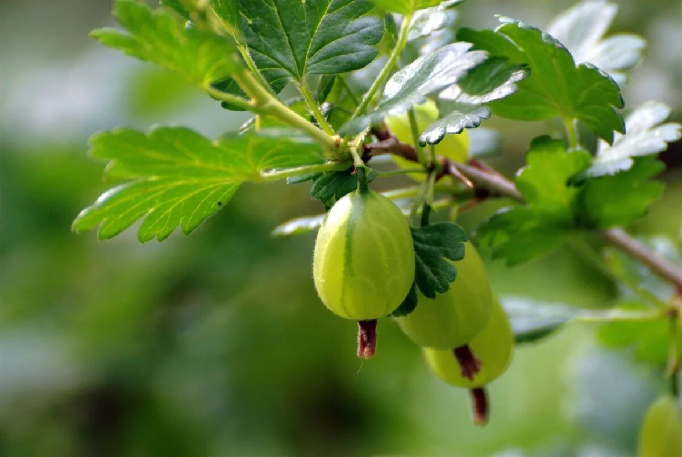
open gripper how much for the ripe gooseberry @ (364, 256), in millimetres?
15 millimetres

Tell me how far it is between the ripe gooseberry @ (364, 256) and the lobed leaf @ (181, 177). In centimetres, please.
3.0 centimetres

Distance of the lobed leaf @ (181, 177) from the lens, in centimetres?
16.0 centimetres

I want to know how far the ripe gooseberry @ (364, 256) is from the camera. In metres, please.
0.156 metres

